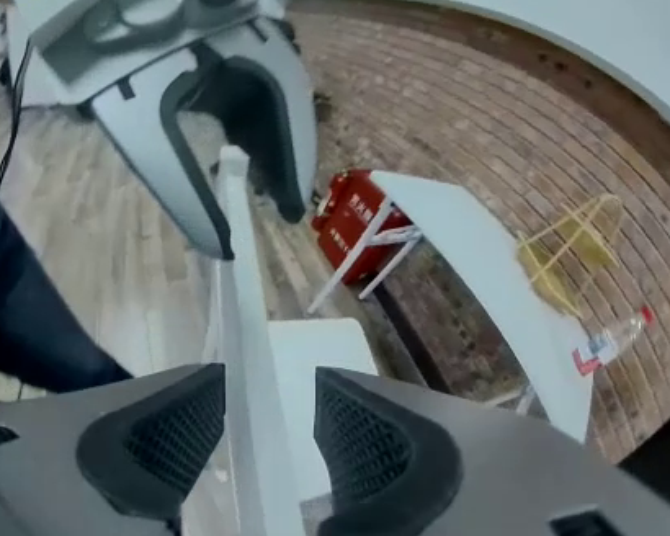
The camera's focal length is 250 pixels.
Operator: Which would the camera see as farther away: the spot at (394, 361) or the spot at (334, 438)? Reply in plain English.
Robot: When the spot at (394, 361) and the spot at (334, 438) are compared by camera distance, the farther is the spot at (394, 361).
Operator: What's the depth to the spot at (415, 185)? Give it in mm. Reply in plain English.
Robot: The estimated depth of the spot at (415, 185) from the camera is 736 millimetres.
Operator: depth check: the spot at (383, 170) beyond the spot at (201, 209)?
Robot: yes
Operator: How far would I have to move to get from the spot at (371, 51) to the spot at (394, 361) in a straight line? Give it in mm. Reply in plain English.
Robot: The vector from the spot at (371, 51) to the spot at (394, 361) has a length of 1706 millimetres.
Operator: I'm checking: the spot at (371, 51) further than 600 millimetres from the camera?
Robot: yes
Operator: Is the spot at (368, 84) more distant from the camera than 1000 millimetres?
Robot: yes
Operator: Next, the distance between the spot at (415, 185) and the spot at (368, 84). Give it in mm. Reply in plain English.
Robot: As the crow flies, the spot at (415, 185) to the spot at (368, 84) is 965 millimetres.
